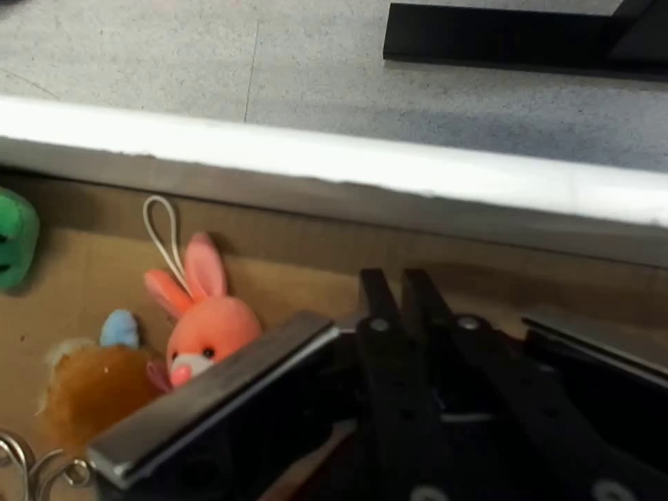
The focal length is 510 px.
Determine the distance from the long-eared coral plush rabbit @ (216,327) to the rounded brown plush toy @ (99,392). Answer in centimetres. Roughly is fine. 5 centimetres
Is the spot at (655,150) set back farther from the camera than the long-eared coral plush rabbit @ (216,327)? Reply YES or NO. YES
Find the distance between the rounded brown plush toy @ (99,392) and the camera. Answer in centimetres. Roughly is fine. 18 centimetres
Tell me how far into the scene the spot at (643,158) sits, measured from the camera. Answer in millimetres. 626 millimetres
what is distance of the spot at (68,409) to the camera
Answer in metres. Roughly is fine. 0.18 metres
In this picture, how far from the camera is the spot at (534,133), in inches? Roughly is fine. 26 inches
